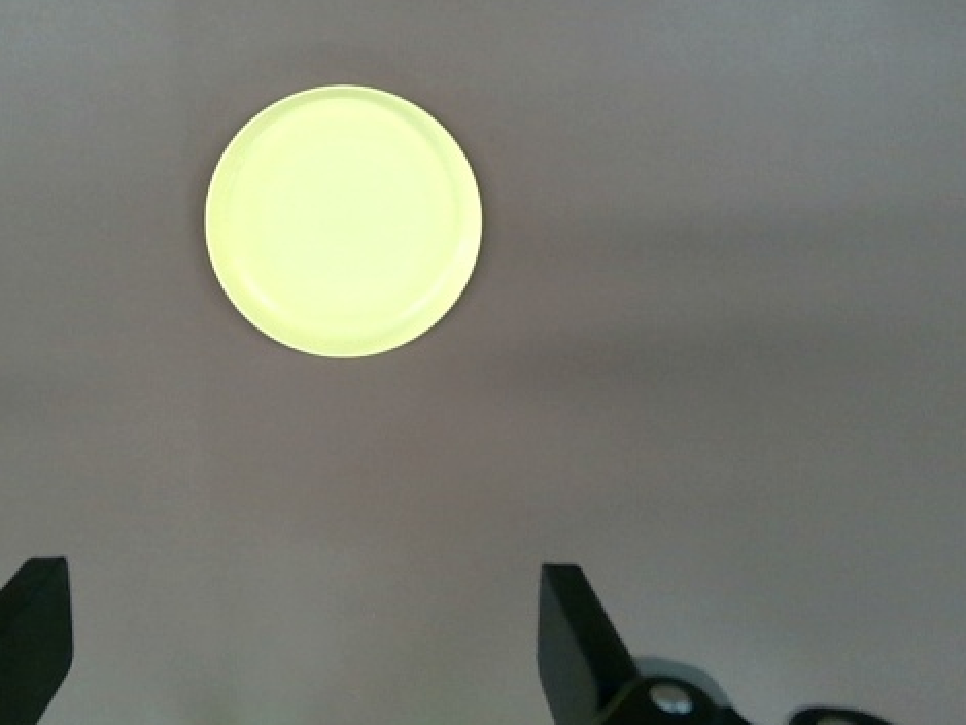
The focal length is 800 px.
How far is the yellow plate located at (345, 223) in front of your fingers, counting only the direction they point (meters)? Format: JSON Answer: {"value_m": 0.40}
